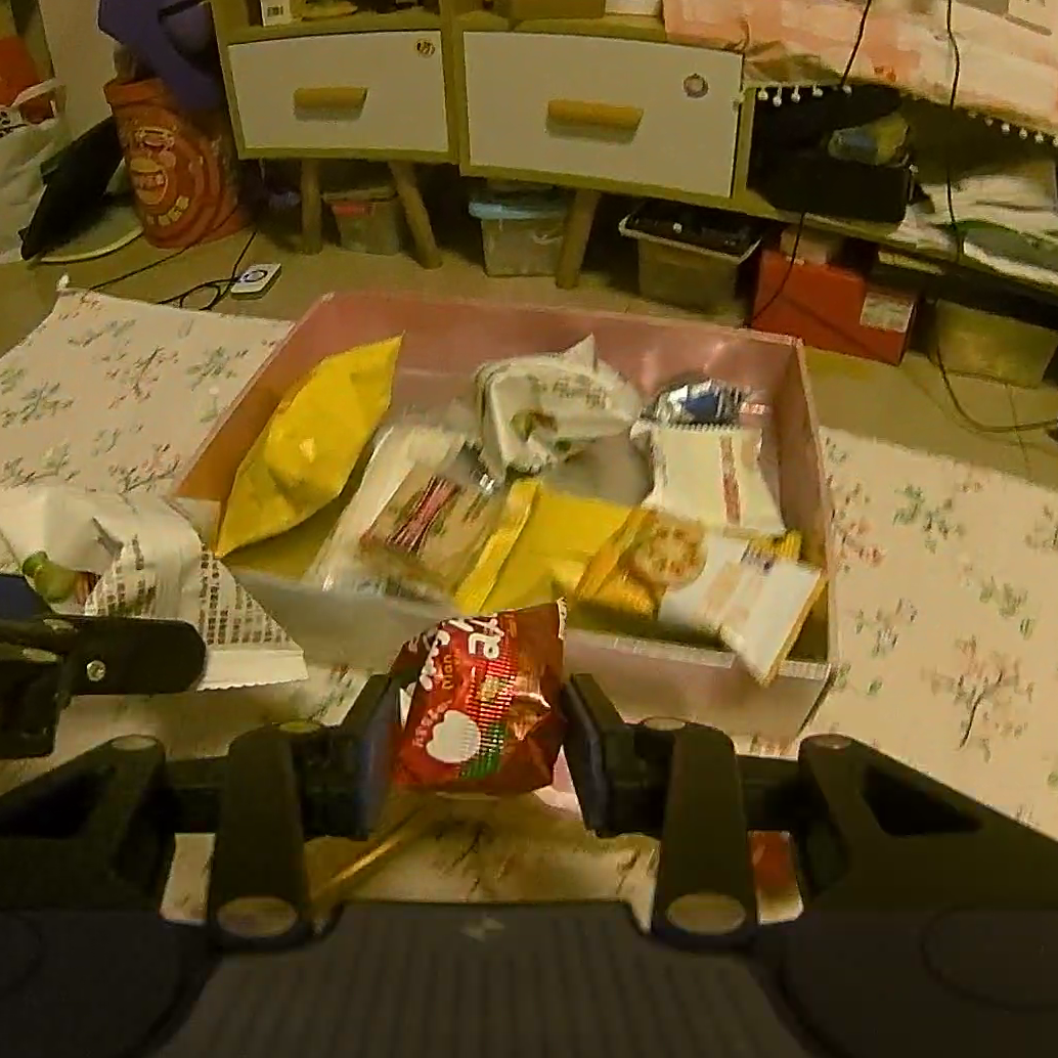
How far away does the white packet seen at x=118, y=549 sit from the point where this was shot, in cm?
around 17.3 cm
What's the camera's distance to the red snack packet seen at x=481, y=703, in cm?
around 13.4 cm
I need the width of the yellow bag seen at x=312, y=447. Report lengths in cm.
around 4.1 cm
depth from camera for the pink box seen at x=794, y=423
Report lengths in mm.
around 329 mm
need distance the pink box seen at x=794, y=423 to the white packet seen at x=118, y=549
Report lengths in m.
around 0.286 m
